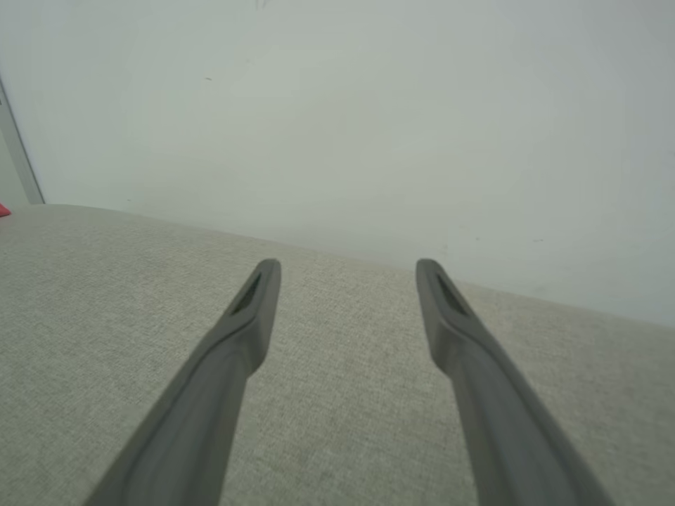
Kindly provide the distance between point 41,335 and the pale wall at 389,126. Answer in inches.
15.9 in
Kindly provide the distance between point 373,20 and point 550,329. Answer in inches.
15.0 in
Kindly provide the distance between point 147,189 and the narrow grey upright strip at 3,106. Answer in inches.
17.2 in
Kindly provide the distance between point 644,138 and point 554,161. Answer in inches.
3.3 in
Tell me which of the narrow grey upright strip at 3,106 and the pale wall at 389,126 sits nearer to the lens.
the pale wall
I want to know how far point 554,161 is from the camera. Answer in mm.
379 mm
